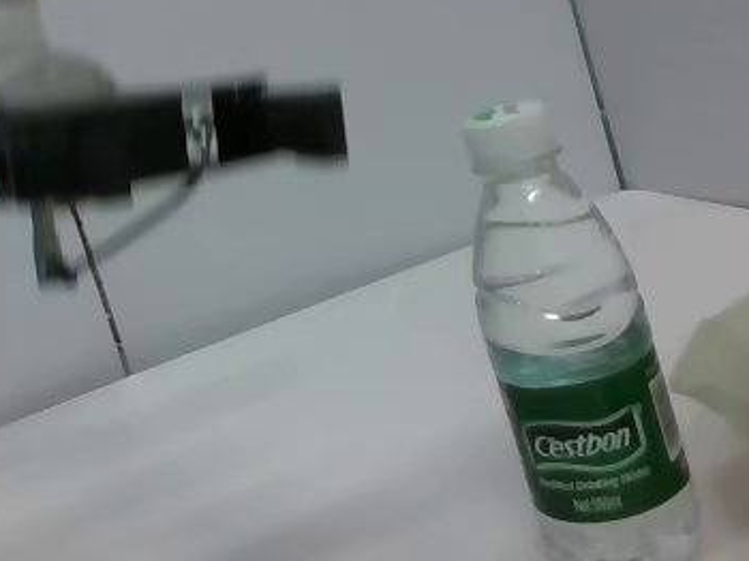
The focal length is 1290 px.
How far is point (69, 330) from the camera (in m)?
0.890
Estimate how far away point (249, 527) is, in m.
0.612
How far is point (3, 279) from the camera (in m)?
0.875
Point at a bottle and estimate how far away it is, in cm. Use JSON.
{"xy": [578, 414], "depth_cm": 46.1}
